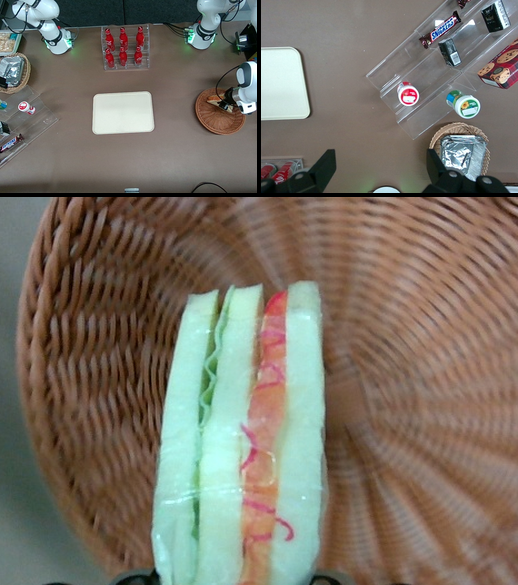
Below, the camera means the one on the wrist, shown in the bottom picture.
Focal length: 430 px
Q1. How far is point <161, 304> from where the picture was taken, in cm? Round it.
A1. The depth is 22 centimeters.

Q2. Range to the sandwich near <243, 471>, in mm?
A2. Its depth is about 125 millimeters.

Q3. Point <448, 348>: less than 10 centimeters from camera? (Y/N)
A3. N

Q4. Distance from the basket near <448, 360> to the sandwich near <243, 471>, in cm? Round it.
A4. My estimate is 12 centimeters.

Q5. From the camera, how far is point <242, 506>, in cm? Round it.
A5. Depth: 12 centimeters.

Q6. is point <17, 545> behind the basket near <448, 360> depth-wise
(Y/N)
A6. Y

